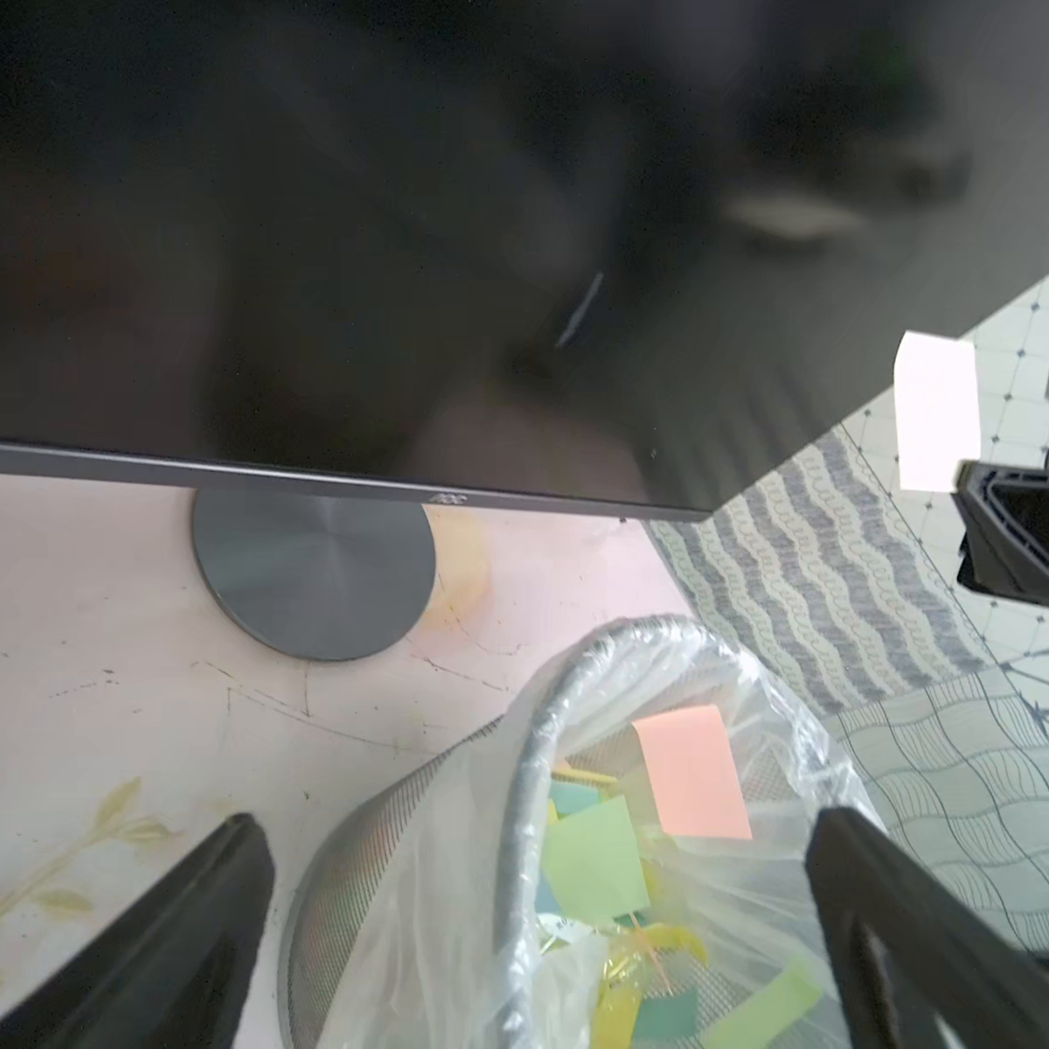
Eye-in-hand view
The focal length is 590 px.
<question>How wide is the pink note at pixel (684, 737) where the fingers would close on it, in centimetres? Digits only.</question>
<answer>4.9</answer>
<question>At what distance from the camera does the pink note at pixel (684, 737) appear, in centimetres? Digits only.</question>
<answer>32.0</answer>
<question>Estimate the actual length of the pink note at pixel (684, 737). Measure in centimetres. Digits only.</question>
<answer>7.2</answer>
